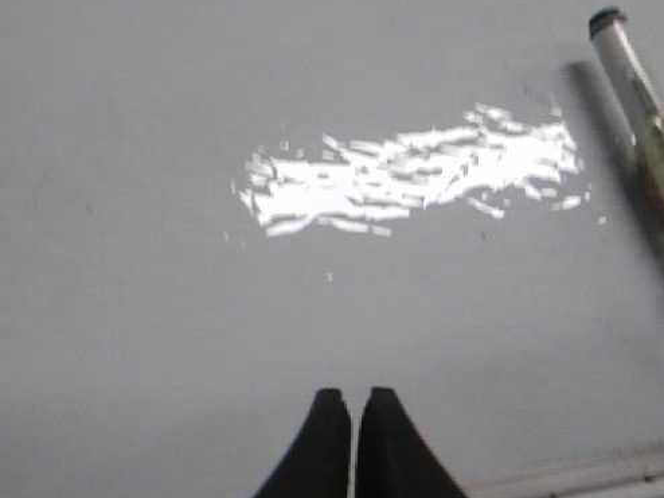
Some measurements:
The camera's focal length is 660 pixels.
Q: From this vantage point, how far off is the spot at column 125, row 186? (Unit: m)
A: Roughly 0.235 metres from the viewpoint.
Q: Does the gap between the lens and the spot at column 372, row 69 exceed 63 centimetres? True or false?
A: False
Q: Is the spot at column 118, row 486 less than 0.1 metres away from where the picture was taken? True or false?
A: False
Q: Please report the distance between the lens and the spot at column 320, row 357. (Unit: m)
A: Depth: 0.220 metres.
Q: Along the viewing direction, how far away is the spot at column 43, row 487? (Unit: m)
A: 0.199 metres or so.
